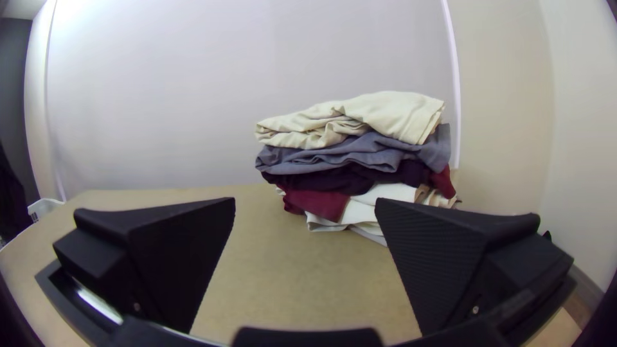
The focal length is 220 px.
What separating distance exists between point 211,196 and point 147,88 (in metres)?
0.425

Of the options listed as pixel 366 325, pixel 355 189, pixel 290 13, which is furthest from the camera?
pixel 290 13

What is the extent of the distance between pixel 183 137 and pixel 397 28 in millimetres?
742

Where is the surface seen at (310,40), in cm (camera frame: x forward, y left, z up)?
(56.6, -0.3, 30.0)

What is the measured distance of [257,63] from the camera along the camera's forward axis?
572 mm

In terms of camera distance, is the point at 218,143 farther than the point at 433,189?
Yes

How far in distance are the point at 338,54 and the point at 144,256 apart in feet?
2.055

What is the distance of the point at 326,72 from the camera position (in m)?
0.591

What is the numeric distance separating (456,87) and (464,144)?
0.650ft

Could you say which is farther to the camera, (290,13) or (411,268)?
(290,13)

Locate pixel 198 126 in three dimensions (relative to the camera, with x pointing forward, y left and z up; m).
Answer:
(0.602, 0.332, 0.061)

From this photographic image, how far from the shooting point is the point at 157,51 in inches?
20.90

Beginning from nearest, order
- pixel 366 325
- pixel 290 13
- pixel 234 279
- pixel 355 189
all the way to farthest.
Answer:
pixel 366 325
pixel 234 279
pixel 355 189
pixel 290 13

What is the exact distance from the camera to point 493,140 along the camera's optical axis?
1.575ft

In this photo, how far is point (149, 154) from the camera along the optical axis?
1.997ft

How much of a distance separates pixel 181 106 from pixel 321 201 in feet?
1.715

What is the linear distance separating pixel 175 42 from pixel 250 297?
68.5 centimetres

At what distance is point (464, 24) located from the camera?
0.503 m

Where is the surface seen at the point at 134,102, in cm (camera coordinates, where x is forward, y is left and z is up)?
(56.2, 59.3, 15.2)

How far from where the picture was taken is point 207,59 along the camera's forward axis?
1.826 ft

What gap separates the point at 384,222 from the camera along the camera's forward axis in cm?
9.5

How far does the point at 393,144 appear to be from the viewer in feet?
0.847

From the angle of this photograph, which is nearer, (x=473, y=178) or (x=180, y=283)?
(x=180, y=283)
